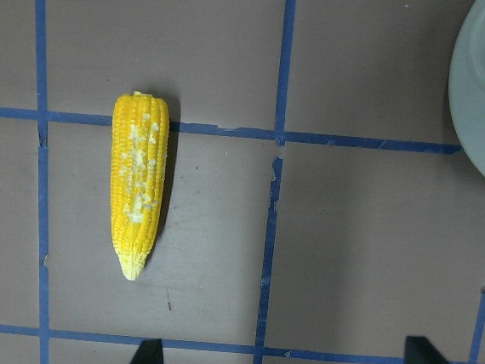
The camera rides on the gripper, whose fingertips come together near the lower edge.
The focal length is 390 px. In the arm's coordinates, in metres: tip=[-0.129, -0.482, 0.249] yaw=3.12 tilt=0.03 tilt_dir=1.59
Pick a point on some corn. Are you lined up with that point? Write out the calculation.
Corn: at (142, 184)
Spot straight below the gripper: (263, 226)
Offset right in the image ≈ -0.110 m
Offset up in the image ≈ 0.050 m
Image right, in the arm's axes = (cos(yaw), sin(yaw)) = (cos(3.12), sin(3.12)) = (-1.000, 0.022)
Image up, in the arm's axes = (-sin(yaw), cos(yaw)) = (-0.022, -1.000)
Move = offset right × image right + offset up × image up = -0.110 × (-1.000, 0.022) + 0.050 × (-0.022, -1.000) = (0.109, -0.052) m
New position = tip + move = (-0.129, -0.482) + (0.109, -0.052) = (-0.020, -0.534) m
Length of the move = √(0.109² + (-0.052)²) = 0.121 m
Lined up (within 0.02 m)? 0.121 ≥ 0.02, so no
